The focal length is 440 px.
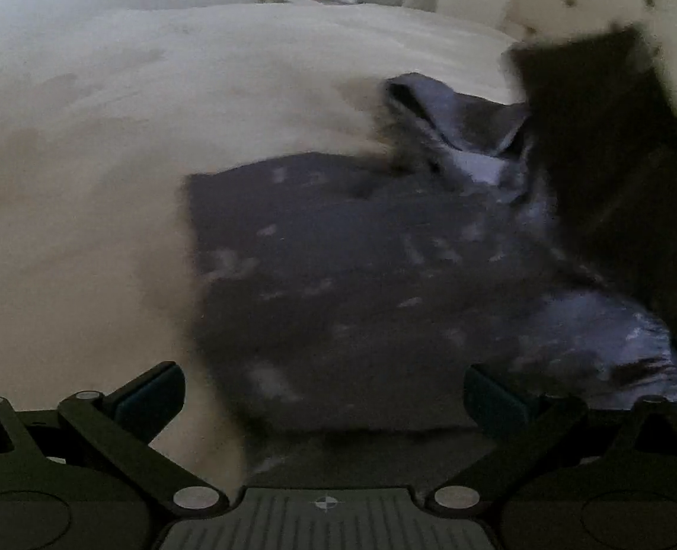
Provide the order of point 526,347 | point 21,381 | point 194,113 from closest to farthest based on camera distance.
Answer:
point 21,381
point 526,347
point 194,113

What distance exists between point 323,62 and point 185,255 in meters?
0.442

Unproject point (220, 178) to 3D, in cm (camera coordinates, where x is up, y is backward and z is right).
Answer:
(7.2, -31.6, -8.7)

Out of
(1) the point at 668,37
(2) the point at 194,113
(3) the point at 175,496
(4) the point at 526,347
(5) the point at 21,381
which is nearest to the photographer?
(3) the point at 175,496

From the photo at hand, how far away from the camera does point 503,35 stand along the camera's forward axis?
1187 mm

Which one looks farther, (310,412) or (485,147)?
(485,147)

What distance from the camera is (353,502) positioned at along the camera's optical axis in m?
0.061

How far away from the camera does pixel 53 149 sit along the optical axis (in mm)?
269

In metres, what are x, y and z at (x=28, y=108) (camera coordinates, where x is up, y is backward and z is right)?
(0.142, -0.289, -0.263)

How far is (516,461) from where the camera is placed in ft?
0.232

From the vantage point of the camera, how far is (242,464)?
0.589 ft

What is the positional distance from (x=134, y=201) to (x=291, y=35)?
494 mm

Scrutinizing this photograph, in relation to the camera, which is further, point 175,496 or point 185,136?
point 185,136

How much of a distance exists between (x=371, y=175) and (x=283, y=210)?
108 millimetres

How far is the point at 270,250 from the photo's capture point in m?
0.279

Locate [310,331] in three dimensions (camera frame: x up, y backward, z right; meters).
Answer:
(-0.031, -0.244, -0.015)

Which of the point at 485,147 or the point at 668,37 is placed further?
the point at 668,37

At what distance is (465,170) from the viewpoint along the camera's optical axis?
0.444 metres

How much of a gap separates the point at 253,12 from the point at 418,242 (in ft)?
1.920

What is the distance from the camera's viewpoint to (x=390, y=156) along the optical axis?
426 mm

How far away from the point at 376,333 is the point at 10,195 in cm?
25.4

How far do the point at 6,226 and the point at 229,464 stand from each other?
0.632 ft

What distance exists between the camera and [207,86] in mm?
417
